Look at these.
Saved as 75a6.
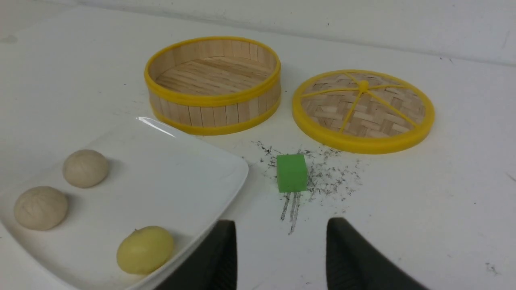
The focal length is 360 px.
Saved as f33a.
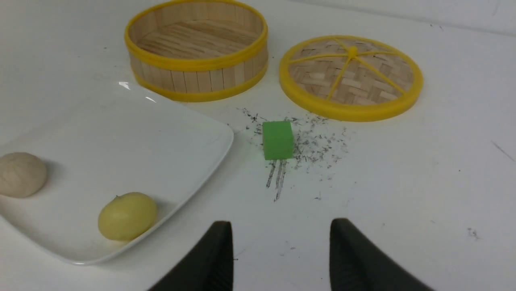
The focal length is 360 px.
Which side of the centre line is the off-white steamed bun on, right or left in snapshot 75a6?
Left
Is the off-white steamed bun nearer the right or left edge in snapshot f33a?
Left
